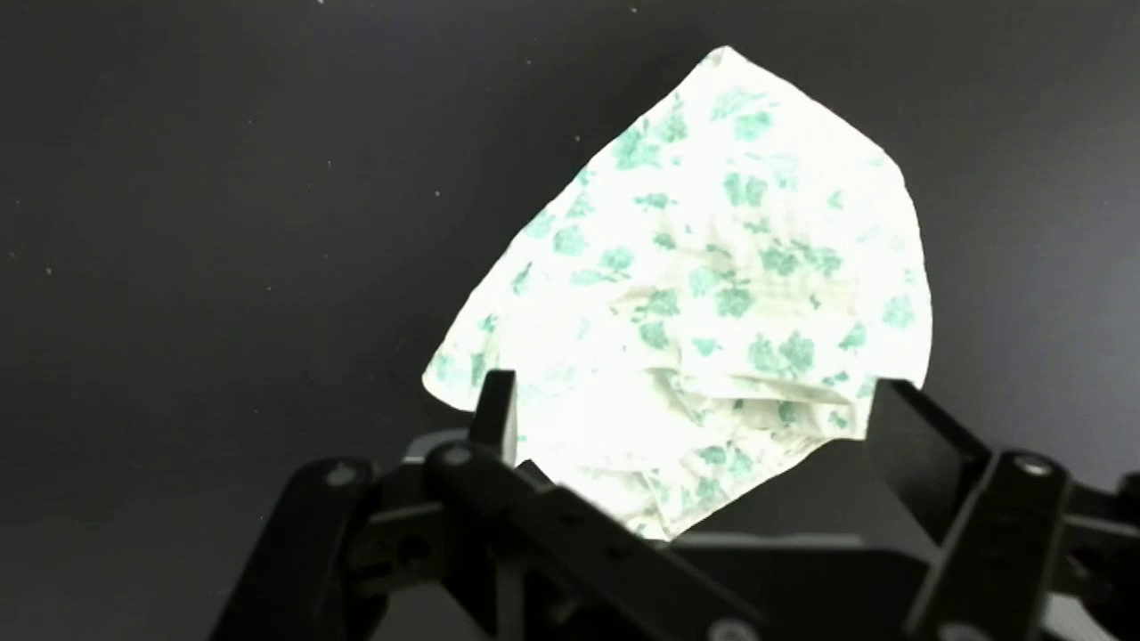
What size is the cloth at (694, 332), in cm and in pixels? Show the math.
Real size ~ 19.3 cm
Edge pixels: (550, 477), (879, 148)
Size in the image = sqrt((879 - 550)**2 + (477 - 148)**2) = 465 px
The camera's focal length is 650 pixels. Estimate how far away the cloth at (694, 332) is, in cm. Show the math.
Distance from the camera = focal length * real size / size in the image = 650 * 19.3 / 465 = 27.0 cm
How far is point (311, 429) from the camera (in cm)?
30.1
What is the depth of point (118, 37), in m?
0.218
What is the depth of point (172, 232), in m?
0.252
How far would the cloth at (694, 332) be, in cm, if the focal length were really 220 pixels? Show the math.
Distance from the camera = focal length * real size / size in the image = 220 * 19.3 / 465 = 9.1 cm
